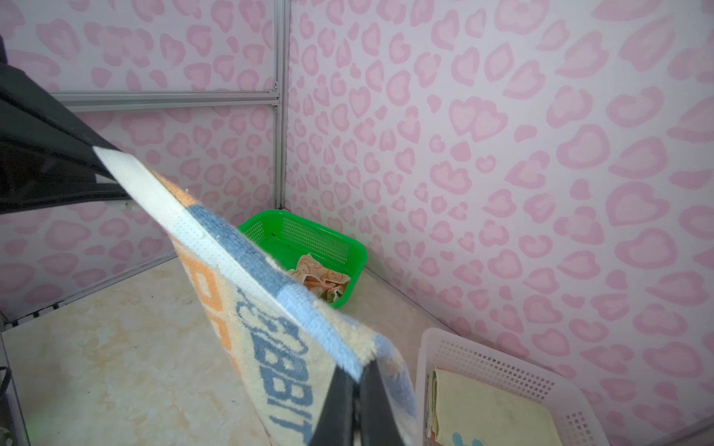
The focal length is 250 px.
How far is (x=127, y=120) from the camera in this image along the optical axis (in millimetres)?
580

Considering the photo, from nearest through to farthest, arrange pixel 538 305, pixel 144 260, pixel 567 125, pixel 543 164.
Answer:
pixel 567 125 < pixel 543 164 < pixel 538 305 < pixel 144 260

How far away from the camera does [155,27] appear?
1.801 ft

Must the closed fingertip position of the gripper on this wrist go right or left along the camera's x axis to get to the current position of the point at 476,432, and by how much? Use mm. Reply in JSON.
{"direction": "right", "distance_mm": 235}

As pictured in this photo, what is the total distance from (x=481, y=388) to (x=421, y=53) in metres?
0.705

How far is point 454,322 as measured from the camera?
72.0 cm

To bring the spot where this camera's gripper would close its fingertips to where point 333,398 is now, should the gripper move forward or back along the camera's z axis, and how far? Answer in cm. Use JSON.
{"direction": "back", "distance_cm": 2.4}

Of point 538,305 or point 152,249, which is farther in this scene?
point 152,249

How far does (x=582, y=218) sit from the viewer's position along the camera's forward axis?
0.480 meters

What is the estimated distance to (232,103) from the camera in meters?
0.716

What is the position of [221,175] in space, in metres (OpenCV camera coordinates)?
(-0.434, -0.142, 0.815)

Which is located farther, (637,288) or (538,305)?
(538,305)

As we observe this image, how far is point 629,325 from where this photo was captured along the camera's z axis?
1.587 ft

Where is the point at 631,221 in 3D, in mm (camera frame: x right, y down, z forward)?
(488, -2, 441)

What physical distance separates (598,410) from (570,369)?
9.9 centimetres

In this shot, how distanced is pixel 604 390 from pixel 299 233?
2.743 ft

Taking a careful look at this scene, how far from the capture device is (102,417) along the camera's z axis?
0.434 m

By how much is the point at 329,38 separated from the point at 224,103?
1.106ft

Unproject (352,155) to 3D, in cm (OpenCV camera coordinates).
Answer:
(-0.7, -18.8, 75.7)

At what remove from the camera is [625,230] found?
44.8 centimetres

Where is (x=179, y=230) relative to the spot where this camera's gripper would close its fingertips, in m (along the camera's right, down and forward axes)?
(-0.078, -0.047, 0.018)

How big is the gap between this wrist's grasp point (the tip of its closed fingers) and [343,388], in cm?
2.1

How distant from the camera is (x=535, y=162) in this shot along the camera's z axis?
1.633 feet

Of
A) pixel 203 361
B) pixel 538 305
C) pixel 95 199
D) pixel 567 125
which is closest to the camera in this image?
pixel 95 199

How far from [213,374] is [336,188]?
0.560 meters

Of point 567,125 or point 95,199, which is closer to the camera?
point 95,199

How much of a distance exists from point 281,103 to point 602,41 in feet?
2.574
